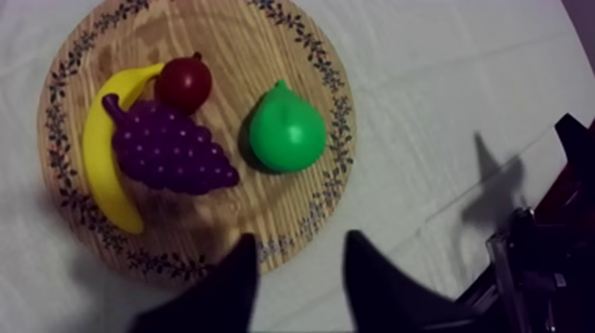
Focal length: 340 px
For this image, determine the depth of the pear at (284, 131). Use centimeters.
Approximately 28.5 centimeters
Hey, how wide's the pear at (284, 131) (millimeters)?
Approximately 73 millimeters
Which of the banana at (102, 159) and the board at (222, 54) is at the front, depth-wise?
The banana
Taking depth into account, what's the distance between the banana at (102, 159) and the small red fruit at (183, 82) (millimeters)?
Approximately 96 millimeters
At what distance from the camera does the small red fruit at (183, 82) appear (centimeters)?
Approximately 27.5 centimeters
